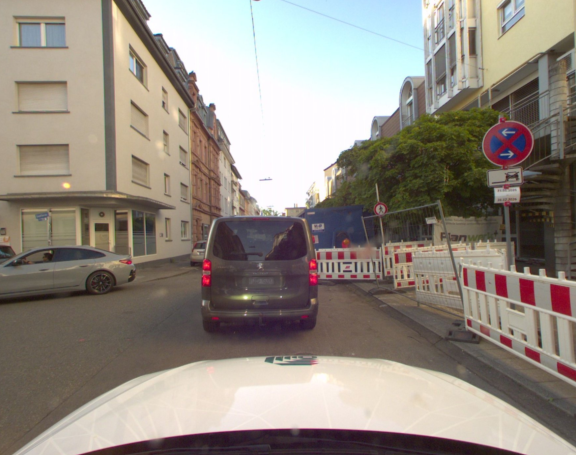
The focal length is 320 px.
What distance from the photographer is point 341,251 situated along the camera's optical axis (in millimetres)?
10297

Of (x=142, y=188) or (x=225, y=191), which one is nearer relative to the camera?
(x=142, y=188)

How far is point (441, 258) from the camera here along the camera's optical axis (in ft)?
19.1

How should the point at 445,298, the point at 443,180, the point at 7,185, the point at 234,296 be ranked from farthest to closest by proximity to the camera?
the point at 7,185, the point at 443,180, the point at 445,298, the point at 234,296

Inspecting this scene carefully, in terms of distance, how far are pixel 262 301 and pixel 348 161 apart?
8.48 m

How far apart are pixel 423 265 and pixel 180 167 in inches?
823

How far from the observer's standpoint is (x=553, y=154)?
7.80 meters

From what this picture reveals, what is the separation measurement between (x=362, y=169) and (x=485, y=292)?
7.57 metres

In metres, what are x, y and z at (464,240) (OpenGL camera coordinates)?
(5.55, -0.41, -10.08)

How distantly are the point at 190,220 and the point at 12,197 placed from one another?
13.5 m

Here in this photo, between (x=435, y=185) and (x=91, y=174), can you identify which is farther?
(x=91, y=174)

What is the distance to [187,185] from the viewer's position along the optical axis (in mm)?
25217

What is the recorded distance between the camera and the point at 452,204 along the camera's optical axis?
10351mm

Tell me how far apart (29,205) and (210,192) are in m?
20.4

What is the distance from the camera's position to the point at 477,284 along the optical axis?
13.6 ft

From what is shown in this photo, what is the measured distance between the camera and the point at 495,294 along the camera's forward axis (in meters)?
3.76

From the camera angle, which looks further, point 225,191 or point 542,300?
point 225,191

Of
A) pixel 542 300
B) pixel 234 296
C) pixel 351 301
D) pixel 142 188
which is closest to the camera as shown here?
pixel 542 300

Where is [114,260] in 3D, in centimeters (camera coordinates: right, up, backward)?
(-517, -97, -950)

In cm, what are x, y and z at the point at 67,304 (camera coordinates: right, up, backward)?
(-542, -187, -778)

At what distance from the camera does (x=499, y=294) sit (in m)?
3.71

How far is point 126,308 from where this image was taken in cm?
703

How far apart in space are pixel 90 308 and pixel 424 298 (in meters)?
7.32
